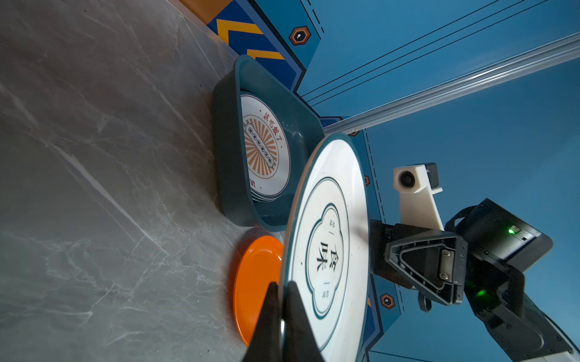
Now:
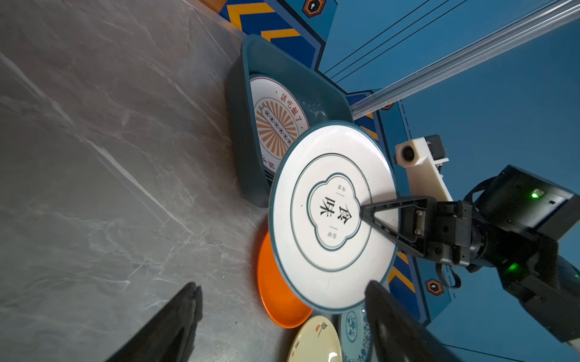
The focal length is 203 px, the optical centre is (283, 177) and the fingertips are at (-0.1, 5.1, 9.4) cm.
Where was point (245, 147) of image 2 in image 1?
[230, 164]
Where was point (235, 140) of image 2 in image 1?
[218, 154]
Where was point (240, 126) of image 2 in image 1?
[226, 140]
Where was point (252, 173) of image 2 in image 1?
[235, 190]
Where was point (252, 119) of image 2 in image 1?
[241, 133]
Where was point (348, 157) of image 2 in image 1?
[338, 182]
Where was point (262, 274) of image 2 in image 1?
[238, 296]
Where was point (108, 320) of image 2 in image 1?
[63, 360]
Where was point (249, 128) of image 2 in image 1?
[237, 142]
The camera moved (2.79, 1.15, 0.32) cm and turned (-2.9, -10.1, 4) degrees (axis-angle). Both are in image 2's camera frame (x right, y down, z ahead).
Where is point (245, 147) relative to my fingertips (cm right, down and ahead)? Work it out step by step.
In image 1: (230, 164)
Lens distortion: small
With the camera's turn undone = (230, 164) rotated by (2.9, 10.1, -4) degrees = (266, 157)
Disparity in x = 266 - 245 = 21 px
Pixels from centre = 266 - 283 = -17 px
Depth = (focal length * move right - pixels from centre * move ahead) / disparity = (203 * 2.79 - (-17) * 0.32) / 21 = (566.37 - (-5.44)) / 21 = 571.81 / 21 = 27.2 cm
Right of the camera: about -5.0 cm
Down from the camera: about -3.7 cm
From the fingertips = (right, down, depth) - fingertips = (-5.0, -3.7, 27.2) - (-0.1, 5.1, 9.4) = (-4.9, -8.8, 17.8) cm
Between the fingers? no
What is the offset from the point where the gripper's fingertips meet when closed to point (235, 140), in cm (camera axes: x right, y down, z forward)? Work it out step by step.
In image 1: (218, 154)
Lens distortion: small
With the camera's turn undone = (218, 154) rotated by (2.9, 10.1, -4) degrees = (254, 148)
Disparity in x = 254 - 235 = 19 px
Pixels from centre = 254 - 283 = -29 px
Depth = (focal length * move right - pixels from centre * move ahead) / disparity = (203 * 2.79 - (-29) * 0.32) / 19 = (566.37 - (-9.28)) / 19 = 575.65 / 19 = 30.3 cm
Right of the camera: about -7.1 cm
Down from the camera: about -5.2 cm
From the fingertips = (right, down, depth) - fingertips = (-7.1, -5.2, 30.3) - (-0.1, 5.1, 9.4) = (-7.0, -10.3, 20.9) cm
Between the fingers? no
